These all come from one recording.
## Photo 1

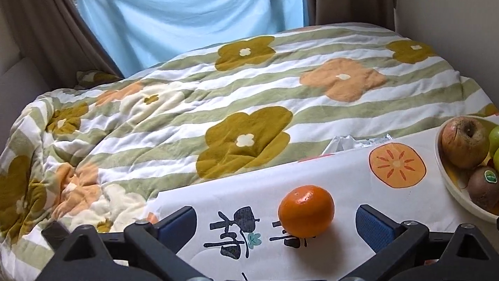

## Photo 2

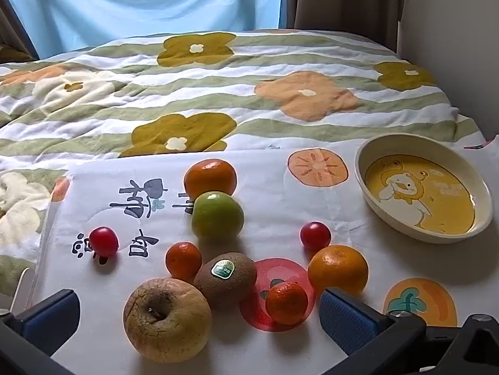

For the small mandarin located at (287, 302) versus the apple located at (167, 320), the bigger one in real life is the apple.
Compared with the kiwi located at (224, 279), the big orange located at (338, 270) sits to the right in the photo.
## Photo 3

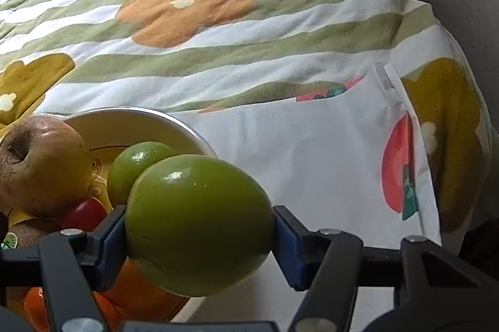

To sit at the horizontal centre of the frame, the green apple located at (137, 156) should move right.
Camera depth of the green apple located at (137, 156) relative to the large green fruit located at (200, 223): farther.
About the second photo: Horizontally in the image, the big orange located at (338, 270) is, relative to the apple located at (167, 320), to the right.
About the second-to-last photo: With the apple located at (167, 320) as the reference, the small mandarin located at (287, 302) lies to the right in the picture.
